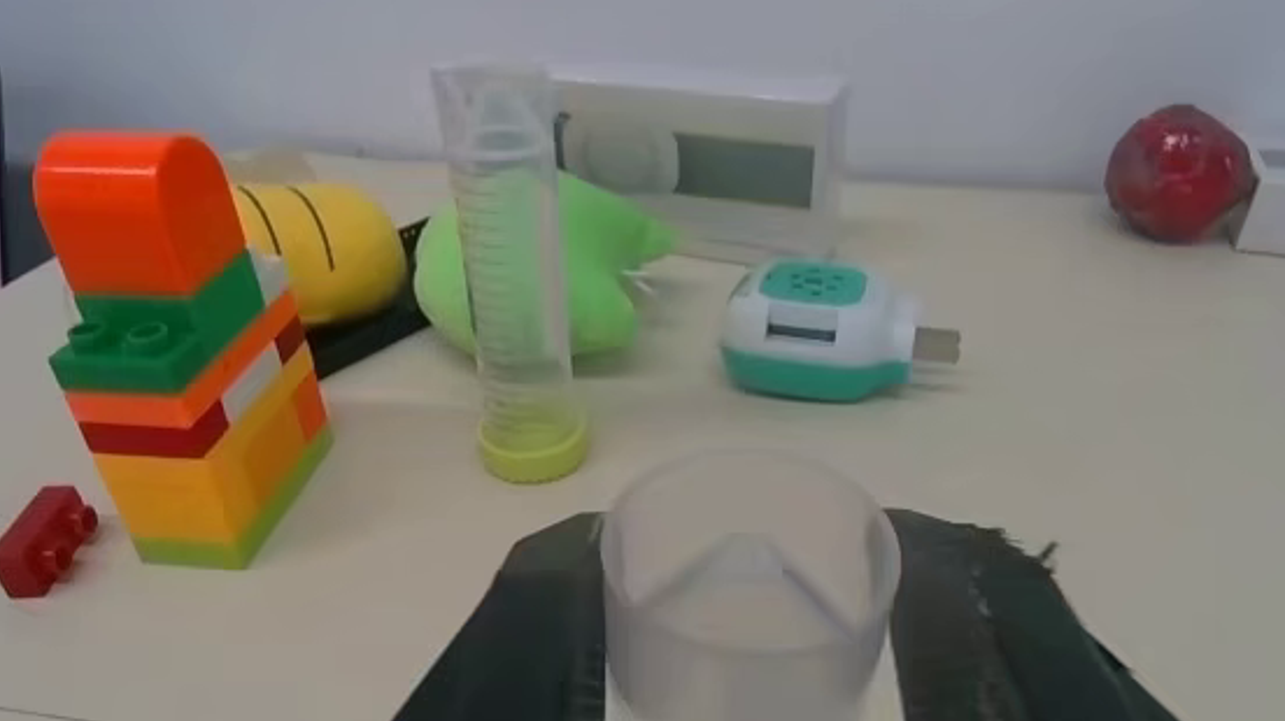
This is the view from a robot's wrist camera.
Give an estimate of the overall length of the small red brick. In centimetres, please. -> 3.4 cm
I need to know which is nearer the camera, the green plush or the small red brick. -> the small red brick
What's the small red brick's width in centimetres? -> 2.0 cm
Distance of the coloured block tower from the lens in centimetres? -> 23.6 cm
